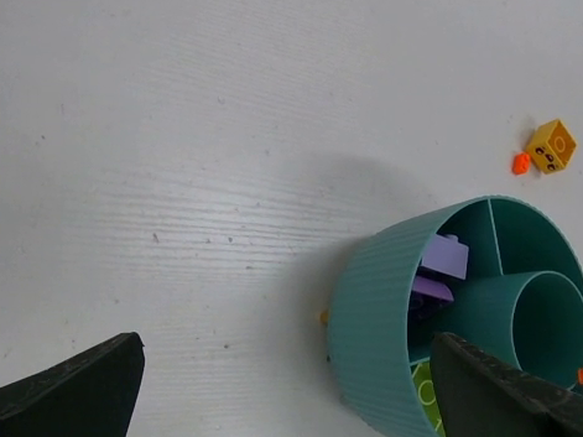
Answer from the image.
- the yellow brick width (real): 4.0 cm.
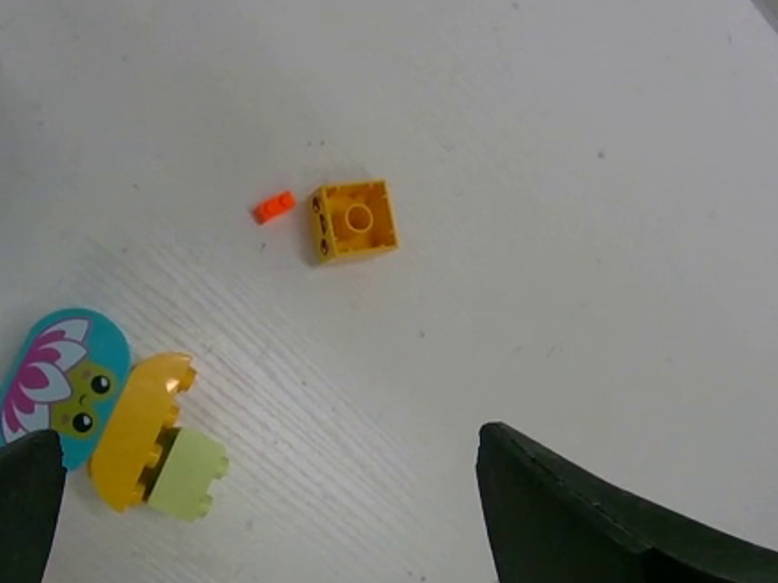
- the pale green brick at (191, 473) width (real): 2.1 cm.
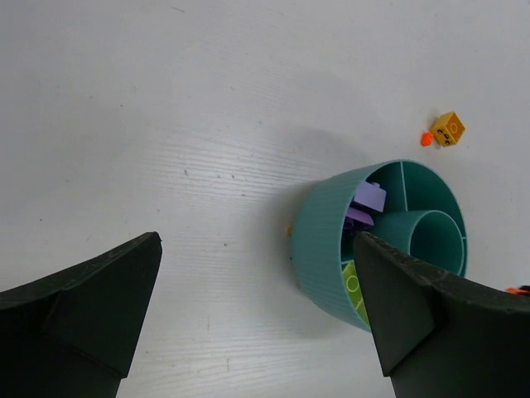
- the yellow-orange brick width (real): 4.2 cm.
